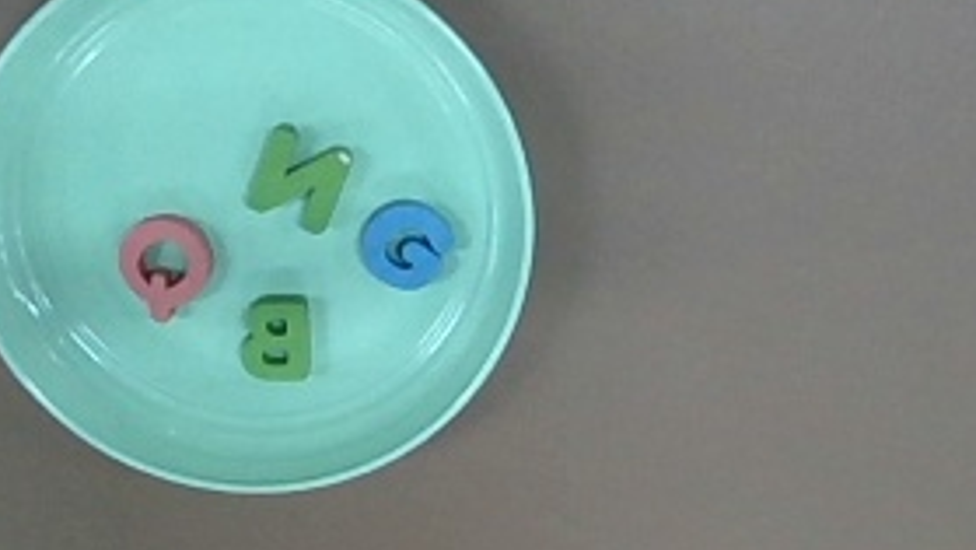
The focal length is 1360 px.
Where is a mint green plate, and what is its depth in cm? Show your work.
Location: (127, 110)
Endpoints: (41, 11), (449, 420)
Apparent span = √((449 − 41)² + (420 − 11)²) = 578 px
Physical span ≈ 19.7 cm
Distance = focal length × physical span / apparent span = 1360 × 19.7 / 578 = 46.4 cm
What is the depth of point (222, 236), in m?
0.489
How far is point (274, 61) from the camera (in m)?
0.471
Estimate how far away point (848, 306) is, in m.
0.502
